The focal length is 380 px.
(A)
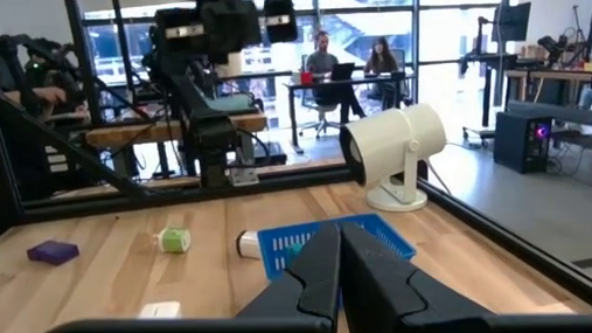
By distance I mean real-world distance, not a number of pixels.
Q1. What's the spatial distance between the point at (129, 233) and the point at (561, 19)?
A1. roughly 14.9 ft

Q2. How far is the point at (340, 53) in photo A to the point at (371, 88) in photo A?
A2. roughly 1.9 ft

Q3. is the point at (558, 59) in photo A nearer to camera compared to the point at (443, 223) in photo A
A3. no

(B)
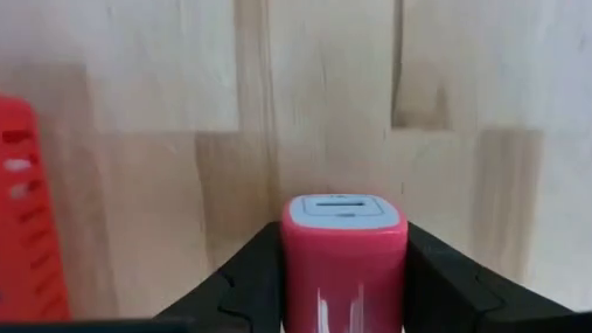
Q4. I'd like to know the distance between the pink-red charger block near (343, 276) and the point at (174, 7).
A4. roughly 0.3 ft

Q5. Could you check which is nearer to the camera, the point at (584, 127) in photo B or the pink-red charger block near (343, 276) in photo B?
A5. the pink-red charger block near (343, 276) in photo B

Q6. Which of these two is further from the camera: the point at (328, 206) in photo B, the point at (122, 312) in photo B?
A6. the point at (122, 312) in photo B

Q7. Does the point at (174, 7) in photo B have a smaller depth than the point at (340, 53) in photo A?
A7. yes

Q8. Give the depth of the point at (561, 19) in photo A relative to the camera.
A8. roughly 12.2 ft

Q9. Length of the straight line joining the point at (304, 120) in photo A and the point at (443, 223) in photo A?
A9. roughly 12.1 ft

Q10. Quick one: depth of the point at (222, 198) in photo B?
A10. roughly 0.4 ft

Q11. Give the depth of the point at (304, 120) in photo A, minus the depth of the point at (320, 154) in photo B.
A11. 13.4 ft

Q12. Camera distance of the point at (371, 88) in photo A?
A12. roughly 13.6 ft

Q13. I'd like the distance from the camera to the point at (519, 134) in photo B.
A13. roughly 0.4 ft

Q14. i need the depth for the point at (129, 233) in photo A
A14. roughly 2.0 ft

